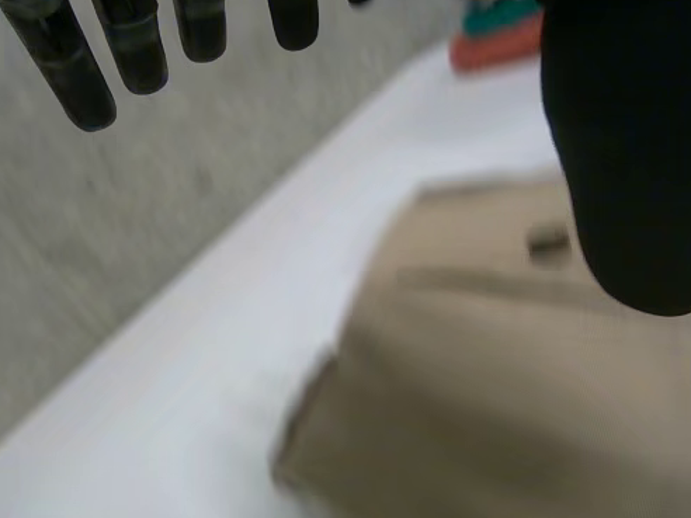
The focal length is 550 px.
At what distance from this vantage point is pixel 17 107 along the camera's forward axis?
0.55m

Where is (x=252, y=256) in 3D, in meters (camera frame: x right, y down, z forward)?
(-0.099, -0.003, 0.577)

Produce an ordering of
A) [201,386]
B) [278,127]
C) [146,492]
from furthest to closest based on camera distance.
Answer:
[278,127]
[201,386]
[146,492]

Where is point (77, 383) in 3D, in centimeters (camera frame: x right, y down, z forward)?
(-28.0, 13.1, 55.9)

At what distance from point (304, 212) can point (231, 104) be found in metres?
0.21

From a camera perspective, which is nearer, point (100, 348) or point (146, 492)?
point (146, 492)

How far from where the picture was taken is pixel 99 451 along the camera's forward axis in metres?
0.42

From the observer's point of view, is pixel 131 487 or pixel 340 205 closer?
pixel 131 487

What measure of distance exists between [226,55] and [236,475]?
0.55 metres

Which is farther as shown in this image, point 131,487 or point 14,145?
point 14,145

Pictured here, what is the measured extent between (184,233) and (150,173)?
0.274 feet

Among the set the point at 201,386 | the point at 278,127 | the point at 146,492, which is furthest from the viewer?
the point at 278,127

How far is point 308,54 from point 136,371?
503 mm

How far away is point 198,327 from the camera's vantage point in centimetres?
50.0

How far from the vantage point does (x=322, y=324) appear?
387 millimetres

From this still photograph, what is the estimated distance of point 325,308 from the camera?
0.41 meters

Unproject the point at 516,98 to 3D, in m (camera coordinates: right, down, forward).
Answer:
(0.159, -0.150, 0.525)

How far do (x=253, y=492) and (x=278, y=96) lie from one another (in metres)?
0.58

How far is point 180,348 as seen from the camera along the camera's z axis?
486mm

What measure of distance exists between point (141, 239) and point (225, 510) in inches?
16.54

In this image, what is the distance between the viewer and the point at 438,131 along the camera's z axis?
56.8cm

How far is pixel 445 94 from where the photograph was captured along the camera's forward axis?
0.65 metres

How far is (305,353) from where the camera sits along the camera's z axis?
371 mm
